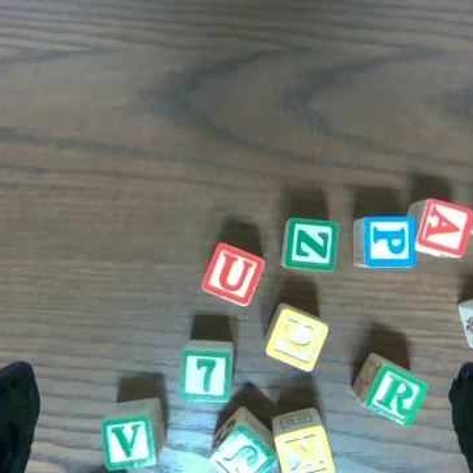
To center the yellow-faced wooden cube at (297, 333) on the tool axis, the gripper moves 3.4 centimetres to the right and 9.1 centimetres down.
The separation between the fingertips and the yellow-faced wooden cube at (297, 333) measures 16.4 centimetres.
